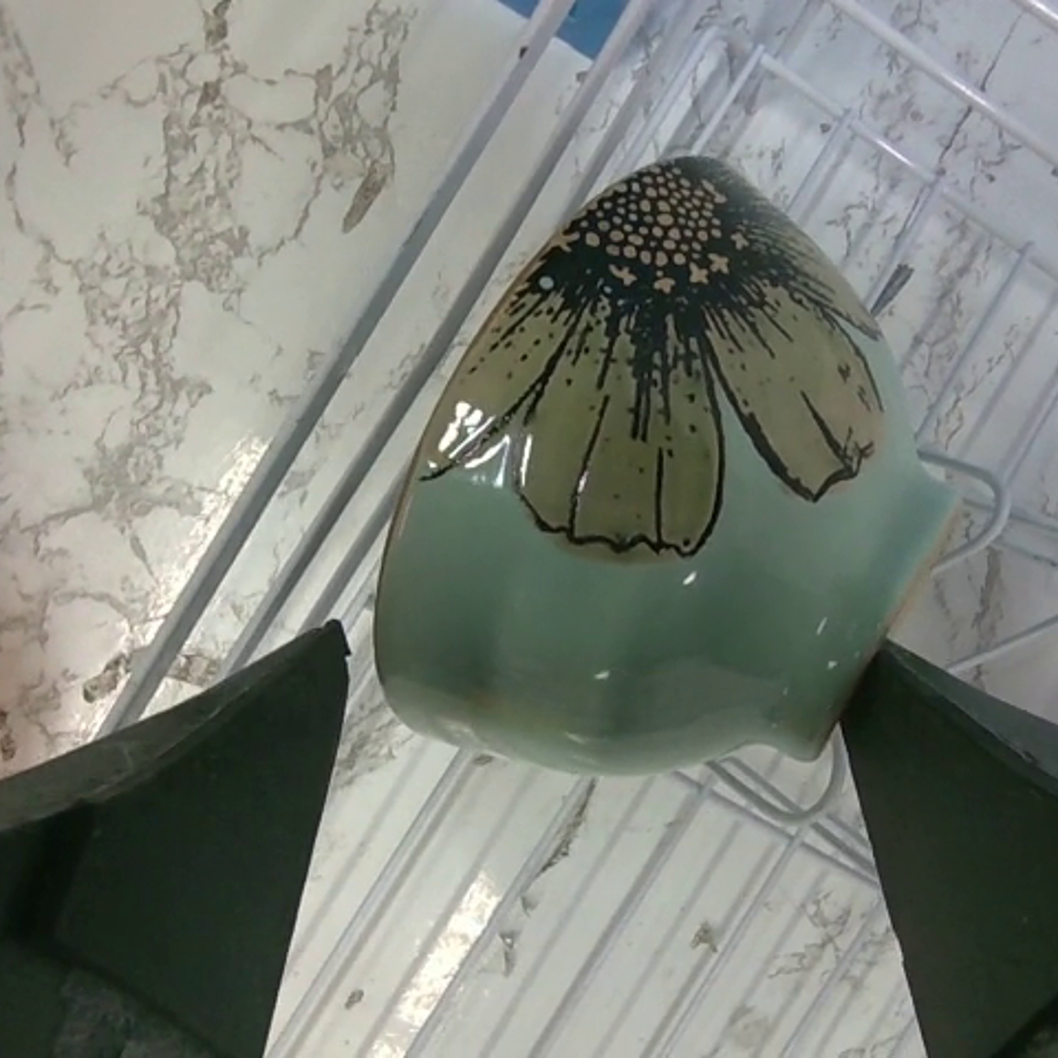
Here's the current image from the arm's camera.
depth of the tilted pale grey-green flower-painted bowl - 12 centimetres
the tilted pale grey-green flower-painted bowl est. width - 7 centimetres
